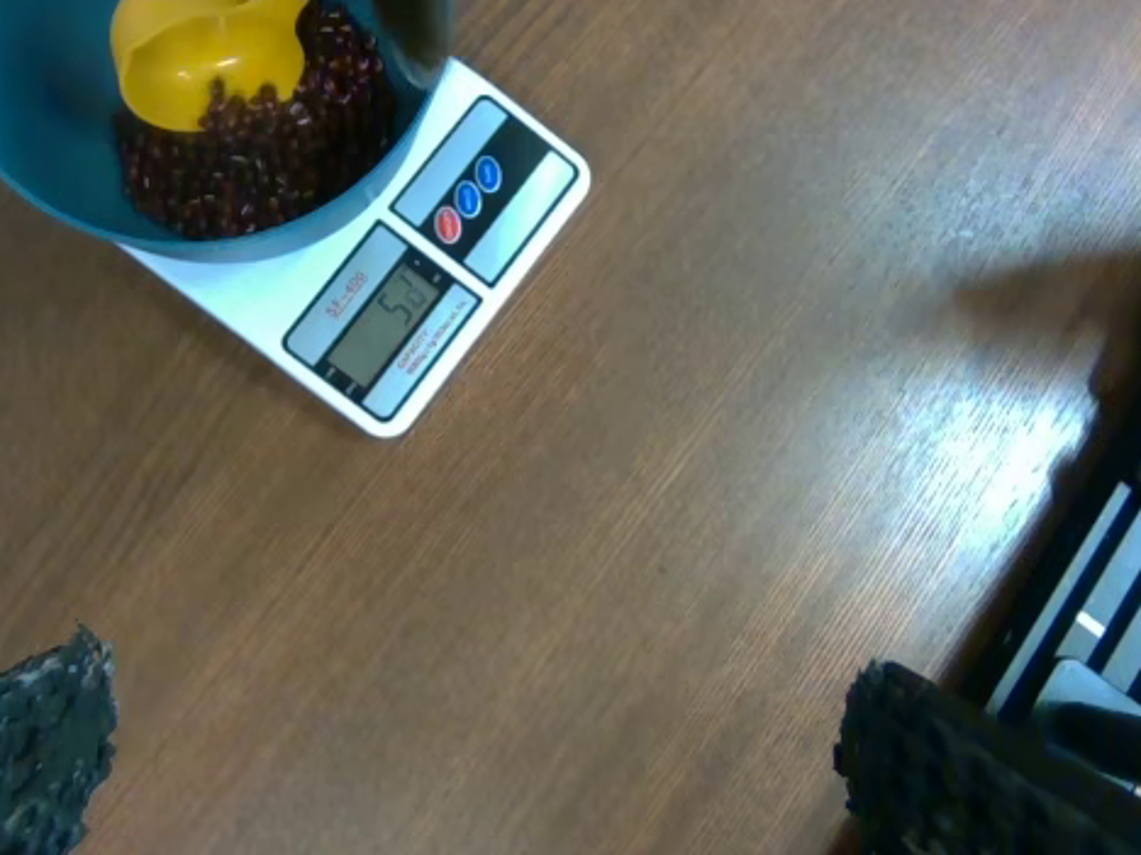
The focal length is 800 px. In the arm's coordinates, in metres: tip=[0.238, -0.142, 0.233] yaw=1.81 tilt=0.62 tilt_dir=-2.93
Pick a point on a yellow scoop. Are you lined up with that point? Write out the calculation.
Yellow scoop: at (201, 28)
Where the gripper would land, going straight down: (476, 592)
Error right in the image ~ -0.102 m
Error up in the image ~ 0.200 m
Image right, in the arm's axes = (cos(yaw), sin(yaw)) = (cos(1.81), sin(1.81)) = (-0.237, 0.972)
Image up, in the arm's axes = (-sin(yaw), cos(yaw)) = (-0.972, -0.237)
Move = error right * image right + error up * image up = -0.102 * (-0.237, 0.972) + 0.200 * (-0.972, -0.237) = (-0.170, -0.147) m
Goal = tip + move = (0.238, -0.142) + (-0.170, -0.147) = (0.068, -0.289) m
Length of the move = sqrt((-0.170)**2 + (-0.147)**2) = 0.225 m
Lined up (within 0.02 m)? 0.225 >= 0.02, so no
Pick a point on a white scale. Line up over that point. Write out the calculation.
White scale: at (369, 310)
Where the gripper would land, going straight down: (476, 592)
Error right in the image ~ -0.046 m
Error up in the image ~ 0.115 m
Image right, in the arm's axes = (cos(yaw), sin(yaw)) = (cos(1.81), sin(1.81)) = (-0.237, 0.972)
Image up, in the arm's axes = (-sin(yaw), cos(yaw)) = (-0.972, -0.237)
Move = error right * image right + error up * image up = -0.046 * (-0.237, 0.972) + 0.115 * (-0.972, -0.237) = (-0.101, -0.072) m
Goal = tip + move = (0.238, -0.142) + (-0.101, -0.072) = (0.137, -0.214) m
Length of the move = sqrt((-0.101)**2 + (-0.072)**2) = 0.124 m
Lined up to begin with (within 0.02 m)? 0.124 >= 0.02, so no
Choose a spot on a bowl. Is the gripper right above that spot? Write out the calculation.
Bowl: at (20, 28)
Where the gripper would land, going straight down: (476, 592)
Error right in the image ~ -0.169 m
Error up in the image ~ 0.202 m
Image right, in the arm's axes = (cos(yaw), sin(yaw)) = (cos(1.81), sin(1.81)) = (-0.237, 0.972)
Image up, in the arm's axes = (-sin(yaw), cos(yaw)) = (-0.972, -0.237)
Move = error right * image right + error up * image up = -0.169 * (-0.237, 0.972) + 0.202 * (-0.972, -0.237) = (-0.156, -0.212) m
Goal = tip + move = (0.238, -0.142) + (-0.156, -0.212) = (0.082, -0.354) m
Length of the move = sqrt((-0.156)**2 + (-0.212)**2) = 0.263 m
Lined up (within 0.02 m)? 0.263 >= 0.02, so no
